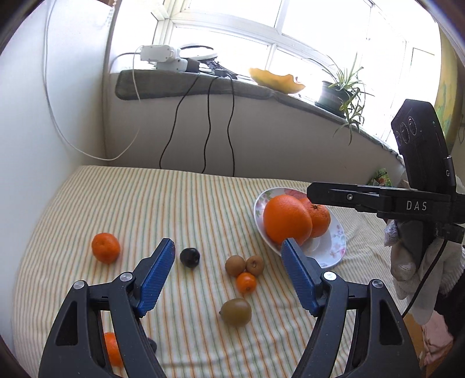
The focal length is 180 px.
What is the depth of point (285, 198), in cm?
23.4
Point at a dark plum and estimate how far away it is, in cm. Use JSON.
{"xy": [189, 257], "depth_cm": 20.1}
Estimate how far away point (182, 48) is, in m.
0.664
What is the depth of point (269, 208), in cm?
23.7
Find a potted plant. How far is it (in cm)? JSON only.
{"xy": [343, 93], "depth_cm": 45.6}
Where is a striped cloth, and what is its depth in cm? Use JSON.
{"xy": [145, 198], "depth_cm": 28.0}
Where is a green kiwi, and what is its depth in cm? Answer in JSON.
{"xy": [236, 312], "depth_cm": 14.9}
